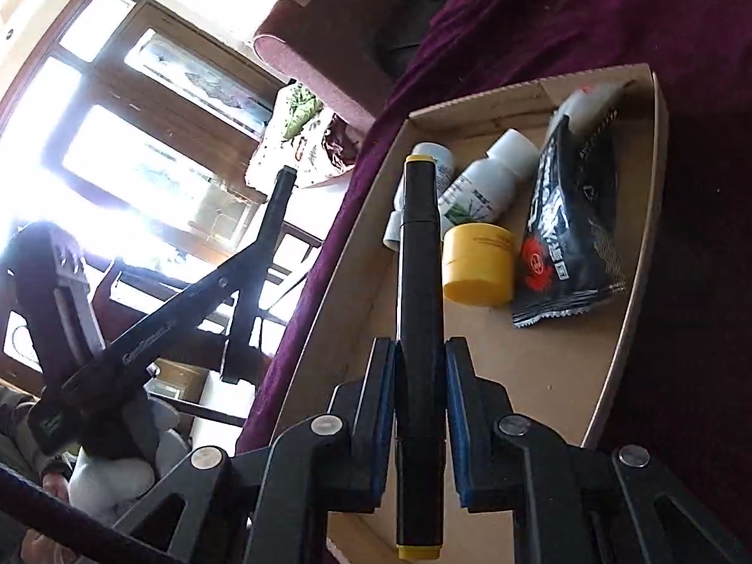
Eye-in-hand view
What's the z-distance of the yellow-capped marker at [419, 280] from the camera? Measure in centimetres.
From the viewpoint of this photo, the yellow-capped marker at [419, 280] is 11.8 cm away.
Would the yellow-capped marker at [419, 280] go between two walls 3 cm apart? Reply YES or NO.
YES
